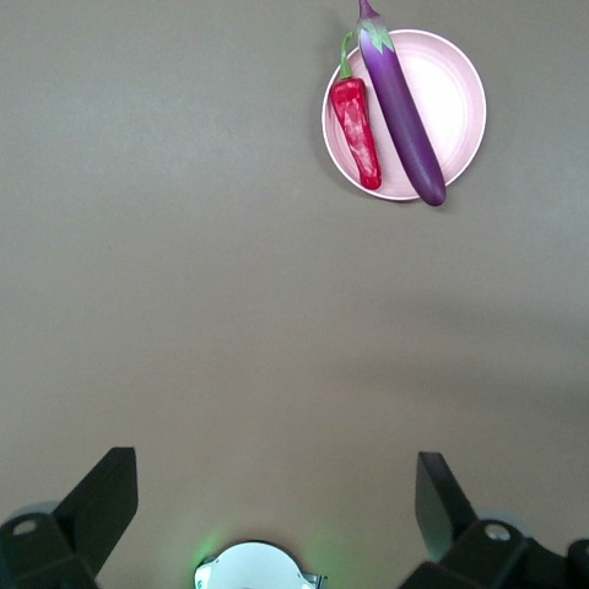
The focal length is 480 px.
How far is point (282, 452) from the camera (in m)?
0.69
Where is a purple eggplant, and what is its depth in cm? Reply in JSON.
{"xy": [399, 111], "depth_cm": 54.5}
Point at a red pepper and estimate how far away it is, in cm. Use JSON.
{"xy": [347, 92], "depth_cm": 56.6}
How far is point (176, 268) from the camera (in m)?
0.65
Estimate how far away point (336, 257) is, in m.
0.64
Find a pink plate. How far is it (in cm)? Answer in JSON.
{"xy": [443, 79], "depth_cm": 58.4}
